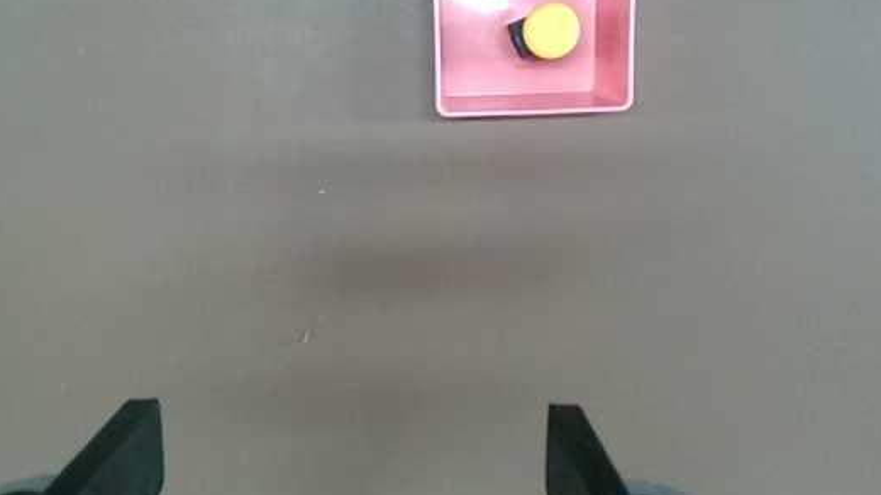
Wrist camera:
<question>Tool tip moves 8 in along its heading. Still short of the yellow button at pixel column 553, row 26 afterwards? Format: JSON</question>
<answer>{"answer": true}</answer>
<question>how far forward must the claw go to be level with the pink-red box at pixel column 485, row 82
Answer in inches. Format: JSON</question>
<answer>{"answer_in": 15.6}</answer>
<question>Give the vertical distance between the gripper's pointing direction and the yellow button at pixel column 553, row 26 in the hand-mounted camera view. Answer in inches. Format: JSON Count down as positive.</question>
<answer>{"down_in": -5.3}</answer>
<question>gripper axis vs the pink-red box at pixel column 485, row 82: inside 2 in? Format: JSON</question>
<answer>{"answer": false}</answer>
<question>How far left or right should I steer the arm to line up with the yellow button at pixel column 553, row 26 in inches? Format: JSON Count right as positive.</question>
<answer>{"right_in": 4.6}</answer>
